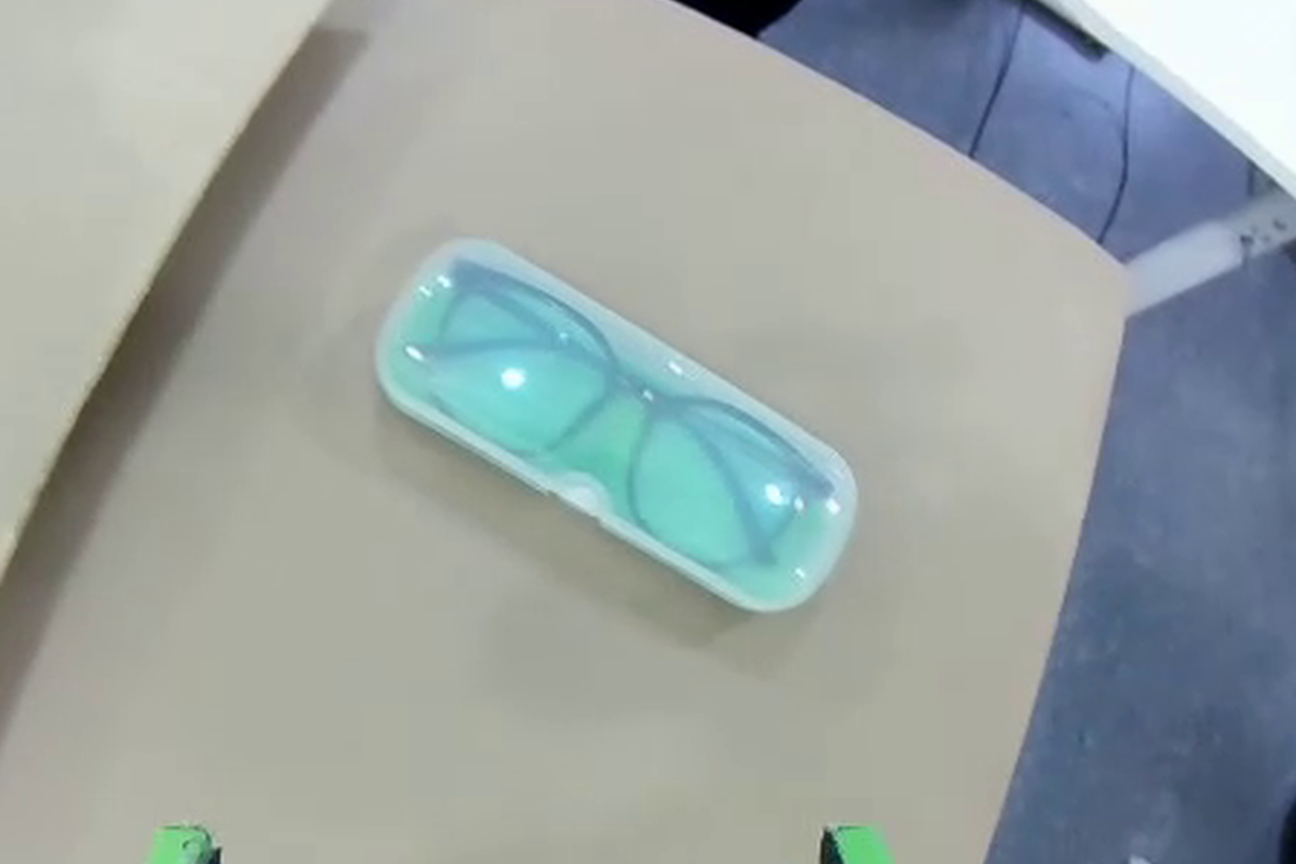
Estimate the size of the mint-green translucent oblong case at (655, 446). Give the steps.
Physical size ~ 16.0 cm
Edges: (400, 298), (839, 554)
Size in the image = sqrt((839 - 400)**2 + (554 - 298)**2) = 508 px
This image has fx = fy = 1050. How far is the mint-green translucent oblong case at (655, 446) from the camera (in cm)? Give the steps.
Distance from the camera = focal length * physical size / size in the image = 1050 * 16.0 / 508 = 33.1 cm
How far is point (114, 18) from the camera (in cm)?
25.8
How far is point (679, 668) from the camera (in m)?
0.34
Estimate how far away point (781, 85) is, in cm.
38.0
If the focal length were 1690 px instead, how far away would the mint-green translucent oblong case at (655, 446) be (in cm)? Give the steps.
Distance from the camera = focal length * physical size / size in the image = 1690 * 16.0 / 508 = 53.2 cm
